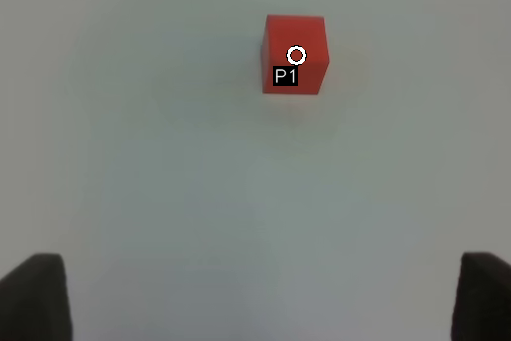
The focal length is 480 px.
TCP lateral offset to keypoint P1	2.8cm to the right
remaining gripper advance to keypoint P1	20.7cm
